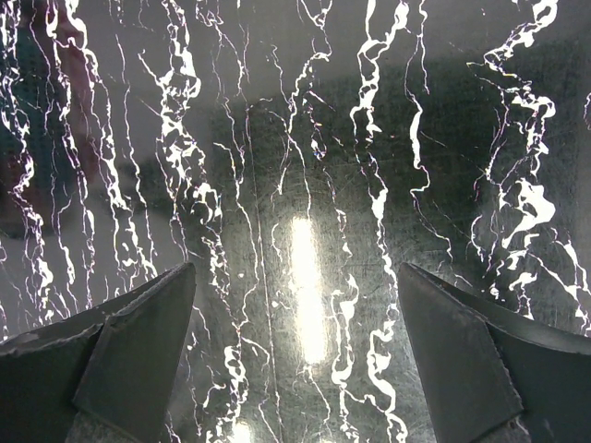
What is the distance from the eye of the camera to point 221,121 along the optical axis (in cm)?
37.9

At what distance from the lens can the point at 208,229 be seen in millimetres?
406

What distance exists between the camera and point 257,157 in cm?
37.1

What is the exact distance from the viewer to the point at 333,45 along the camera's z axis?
32.8 cm

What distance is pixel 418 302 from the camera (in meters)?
0.13

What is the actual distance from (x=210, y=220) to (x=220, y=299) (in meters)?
0.09

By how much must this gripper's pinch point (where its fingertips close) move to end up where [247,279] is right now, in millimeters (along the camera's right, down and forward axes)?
(-56, 40, 249)

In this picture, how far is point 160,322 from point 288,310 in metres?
0.28

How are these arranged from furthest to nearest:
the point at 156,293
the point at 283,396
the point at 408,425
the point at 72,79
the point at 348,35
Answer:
the point at 72,79
the point at 283,396
the point at 408,425
the point at 348,35
the point at 156,293

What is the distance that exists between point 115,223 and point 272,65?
0.28 meters

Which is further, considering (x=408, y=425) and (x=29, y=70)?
(x=29, y=70)

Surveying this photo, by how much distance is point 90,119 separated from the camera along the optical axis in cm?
44.1

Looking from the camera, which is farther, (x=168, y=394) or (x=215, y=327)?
(x=215, y=327)

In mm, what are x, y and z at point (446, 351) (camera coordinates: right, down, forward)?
(42, 36, 102)

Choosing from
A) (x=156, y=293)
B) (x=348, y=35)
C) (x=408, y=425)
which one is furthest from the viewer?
(x=408, y=425)

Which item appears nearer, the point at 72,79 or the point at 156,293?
the point at 156,293

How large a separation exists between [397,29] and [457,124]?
9.6 centimetres

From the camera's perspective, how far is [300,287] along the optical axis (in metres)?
0.38

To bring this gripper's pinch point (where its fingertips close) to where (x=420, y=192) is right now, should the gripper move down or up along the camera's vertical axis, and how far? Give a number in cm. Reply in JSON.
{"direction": "up", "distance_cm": 4.9}

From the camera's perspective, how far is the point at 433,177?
0.32 meters

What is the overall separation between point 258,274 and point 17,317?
434mm

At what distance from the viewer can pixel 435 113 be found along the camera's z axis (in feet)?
1.01

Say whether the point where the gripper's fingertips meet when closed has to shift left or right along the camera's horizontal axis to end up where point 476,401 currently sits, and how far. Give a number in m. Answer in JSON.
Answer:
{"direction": "right", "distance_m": 0.044}

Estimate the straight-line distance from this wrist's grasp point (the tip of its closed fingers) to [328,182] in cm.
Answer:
21.2

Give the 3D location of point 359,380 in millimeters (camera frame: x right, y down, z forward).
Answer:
(62, 160, 370)

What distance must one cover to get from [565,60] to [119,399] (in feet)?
1.15

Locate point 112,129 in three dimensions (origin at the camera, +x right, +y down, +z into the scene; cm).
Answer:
(-22.5, -11.5, 43.2)
